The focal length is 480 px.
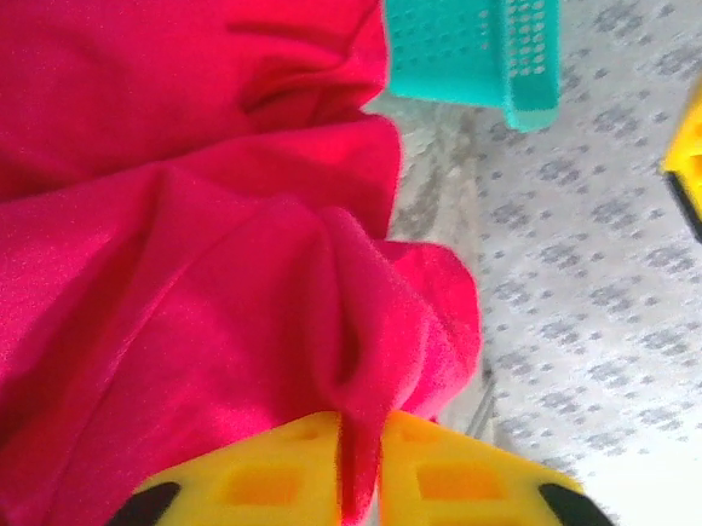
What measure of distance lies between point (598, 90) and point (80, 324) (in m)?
0.628

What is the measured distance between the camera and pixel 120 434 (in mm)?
101

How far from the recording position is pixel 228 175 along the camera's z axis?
5.59 inches

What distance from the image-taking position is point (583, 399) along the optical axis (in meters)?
0.692

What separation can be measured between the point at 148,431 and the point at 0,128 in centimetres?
7.3

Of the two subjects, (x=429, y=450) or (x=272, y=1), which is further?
(x=272, y=1)

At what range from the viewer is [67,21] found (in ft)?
0.362

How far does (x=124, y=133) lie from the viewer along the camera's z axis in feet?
0.415

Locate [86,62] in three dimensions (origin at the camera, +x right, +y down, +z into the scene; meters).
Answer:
(-0.065, -0.049, 0.115)

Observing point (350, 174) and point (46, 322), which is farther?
point (350, 174)

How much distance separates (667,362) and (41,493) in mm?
712

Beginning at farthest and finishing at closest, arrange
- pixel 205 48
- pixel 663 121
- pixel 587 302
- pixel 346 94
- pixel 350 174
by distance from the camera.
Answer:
pixel 587 302 > pixel 663 121 > pixel 346 94 > pixel 350 174 > pixel 205 48

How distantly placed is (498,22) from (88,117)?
0.853ft

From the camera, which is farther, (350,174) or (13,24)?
(350,174)

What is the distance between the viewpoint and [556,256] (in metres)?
0.653

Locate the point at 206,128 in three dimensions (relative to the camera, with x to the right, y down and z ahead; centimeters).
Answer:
(-4.5, -4.2, 14.7)

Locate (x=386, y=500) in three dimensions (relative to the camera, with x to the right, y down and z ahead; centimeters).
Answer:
(0.5, 3.2, 6.3)

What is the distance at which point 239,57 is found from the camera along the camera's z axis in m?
0.147

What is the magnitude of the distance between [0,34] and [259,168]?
0.069 meters

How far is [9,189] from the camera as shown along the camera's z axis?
0.109 m

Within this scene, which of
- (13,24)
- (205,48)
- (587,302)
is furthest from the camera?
(587,302)

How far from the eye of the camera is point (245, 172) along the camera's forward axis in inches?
5.71

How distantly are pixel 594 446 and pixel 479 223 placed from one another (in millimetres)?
378
